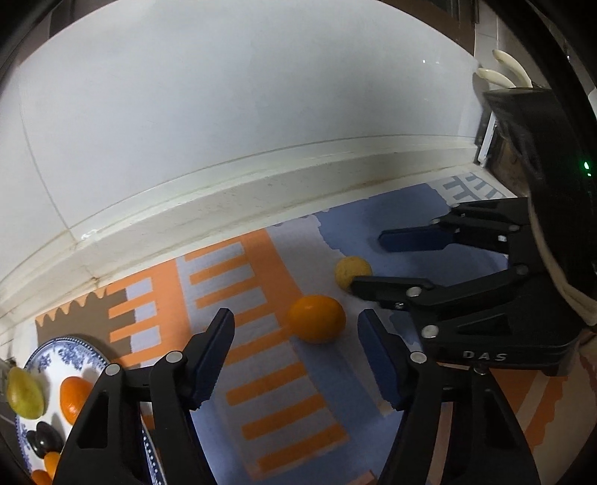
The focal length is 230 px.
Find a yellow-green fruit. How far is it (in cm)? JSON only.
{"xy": [351, 266], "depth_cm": 15.7}
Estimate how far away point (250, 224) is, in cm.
22.1
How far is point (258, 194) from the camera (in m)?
0.22
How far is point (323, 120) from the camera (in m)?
0.21
